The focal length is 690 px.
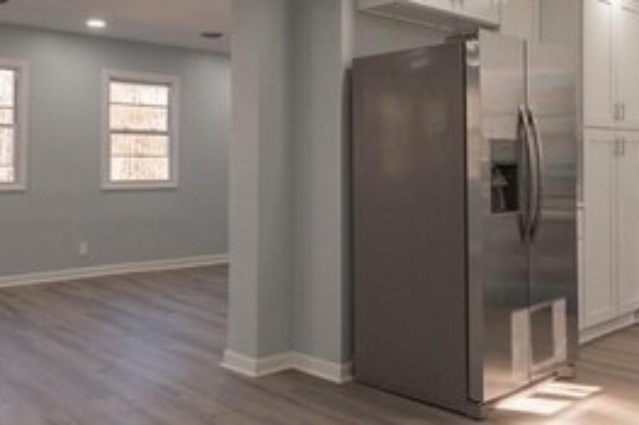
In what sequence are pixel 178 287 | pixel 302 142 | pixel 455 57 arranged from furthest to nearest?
pixel 178 287, pixel 302 142, pixel 455 57

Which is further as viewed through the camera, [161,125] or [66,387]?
[161,125]

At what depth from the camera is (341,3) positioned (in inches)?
150

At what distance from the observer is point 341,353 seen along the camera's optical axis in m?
3.93

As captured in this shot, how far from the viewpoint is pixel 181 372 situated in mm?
4118

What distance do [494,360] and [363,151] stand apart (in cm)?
129

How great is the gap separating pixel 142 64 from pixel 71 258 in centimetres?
228

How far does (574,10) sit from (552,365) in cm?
232

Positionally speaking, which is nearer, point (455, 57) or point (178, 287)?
point (455, 57)

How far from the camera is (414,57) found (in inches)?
138

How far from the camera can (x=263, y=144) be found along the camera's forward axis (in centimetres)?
405

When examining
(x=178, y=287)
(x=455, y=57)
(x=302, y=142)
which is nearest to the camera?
(x=455, y=57)

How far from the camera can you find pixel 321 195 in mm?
4020

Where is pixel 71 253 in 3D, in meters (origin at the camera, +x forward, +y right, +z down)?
(7.42, -2.56, 0.40)

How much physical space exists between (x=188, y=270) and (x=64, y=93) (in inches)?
92.9

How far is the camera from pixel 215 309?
593cm

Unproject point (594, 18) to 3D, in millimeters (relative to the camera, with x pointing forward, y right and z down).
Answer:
(4513, 1866, -1324)

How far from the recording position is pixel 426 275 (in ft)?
11.5

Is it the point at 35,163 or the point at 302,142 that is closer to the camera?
the point at 302,142

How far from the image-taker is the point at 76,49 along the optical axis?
24.1 feet

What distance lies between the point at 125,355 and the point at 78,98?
3.82m

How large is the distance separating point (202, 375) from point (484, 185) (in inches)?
76.5

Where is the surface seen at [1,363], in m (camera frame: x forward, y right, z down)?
(4.35, -1.90, 0.88)
